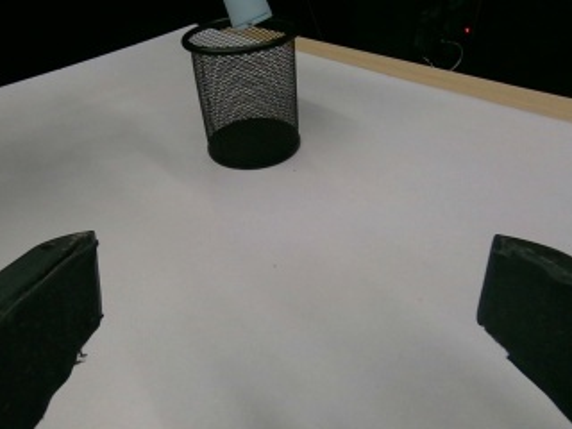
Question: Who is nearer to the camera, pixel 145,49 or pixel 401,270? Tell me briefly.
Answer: Pixel 401,270 is the nearer one.

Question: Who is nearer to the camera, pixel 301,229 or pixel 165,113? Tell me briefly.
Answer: Pixel 301,229 is the nearer one.

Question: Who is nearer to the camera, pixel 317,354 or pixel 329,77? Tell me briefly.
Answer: Pixel 317,354 is the nearer one.

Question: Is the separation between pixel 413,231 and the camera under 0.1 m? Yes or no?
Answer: No.

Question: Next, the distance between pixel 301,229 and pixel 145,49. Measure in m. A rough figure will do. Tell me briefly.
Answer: Around 0.48 m, point to point.

